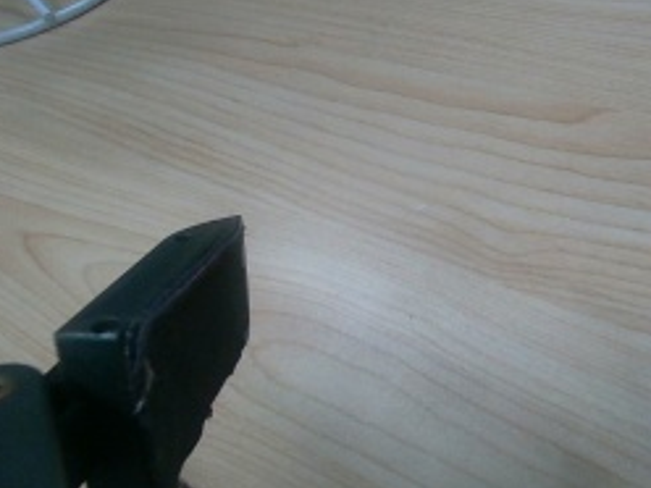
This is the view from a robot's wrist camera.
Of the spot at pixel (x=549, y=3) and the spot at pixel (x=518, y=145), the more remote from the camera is the spot at pixel (x=549, y=3).
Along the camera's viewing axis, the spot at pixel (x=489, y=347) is 13.8 centimetres out.
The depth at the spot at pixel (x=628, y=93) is 18.9 centimetres.
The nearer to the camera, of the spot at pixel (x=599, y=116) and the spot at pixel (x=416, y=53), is the spot at pixel (x=599, y=116).
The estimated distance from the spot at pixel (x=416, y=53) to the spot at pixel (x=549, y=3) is 6.9 centimetres.
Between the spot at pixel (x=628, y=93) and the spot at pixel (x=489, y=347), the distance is 11.7 centimetres.
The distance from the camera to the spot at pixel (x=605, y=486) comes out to 11.1 centimetres.
